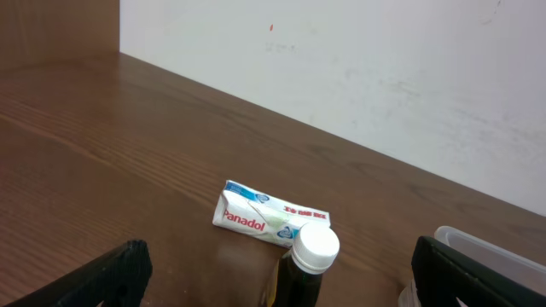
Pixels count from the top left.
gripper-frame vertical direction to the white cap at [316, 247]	Down.
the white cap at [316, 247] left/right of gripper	Right.
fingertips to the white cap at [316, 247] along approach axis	0.07 m.
